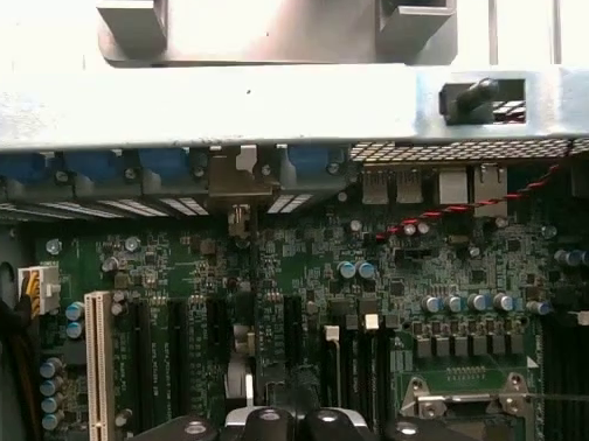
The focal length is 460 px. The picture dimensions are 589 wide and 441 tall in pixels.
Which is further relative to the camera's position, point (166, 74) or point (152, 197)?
point (152, 197)

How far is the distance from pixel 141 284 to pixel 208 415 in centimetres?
7.9

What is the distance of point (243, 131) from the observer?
0.323ft

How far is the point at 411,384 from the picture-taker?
251mm

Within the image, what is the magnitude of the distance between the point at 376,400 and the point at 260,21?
0.224 meters

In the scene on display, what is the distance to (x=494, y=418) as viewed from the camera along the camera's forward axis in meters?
0.254

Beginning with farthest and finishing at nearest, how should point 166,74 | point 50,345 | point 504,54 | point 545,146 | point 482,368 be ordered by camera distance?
point 504,54
point 482,368
point 50,345
point 545,146
point 166,74

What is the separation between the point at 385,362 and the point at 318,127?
181 millimetres

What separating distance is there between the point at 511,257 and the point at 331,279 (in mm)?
102

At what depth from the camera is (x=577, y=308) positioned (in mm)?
259

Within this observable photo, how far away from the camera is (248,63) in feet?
0.888

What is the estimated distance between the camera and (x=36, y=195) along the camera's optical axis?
134 mm

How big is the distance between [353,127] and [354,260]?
0.158 m

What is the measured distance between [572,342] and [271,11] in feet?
0.831

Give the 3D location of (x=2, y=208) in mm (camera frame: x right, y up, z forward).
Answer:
(-103, 5, 155)

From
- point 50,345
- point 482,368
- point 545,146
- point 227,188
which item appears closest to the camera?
point 227,188

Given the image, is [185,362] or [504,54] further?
[504,54]

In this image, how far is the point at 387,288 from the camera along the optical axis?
0.833 feet

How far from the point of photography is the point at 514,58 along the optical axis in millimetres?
291

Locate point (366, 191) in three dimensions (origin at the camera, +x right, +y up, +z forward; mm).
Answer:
(36, 14, 240)

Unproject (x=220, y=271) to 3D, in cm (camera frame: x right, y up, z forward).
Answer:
(-4.0, -2.7, 24.5)

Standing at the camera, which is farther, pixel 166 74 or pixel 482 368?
pixel 482 368

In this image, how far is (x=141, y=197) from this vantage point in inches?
5.72
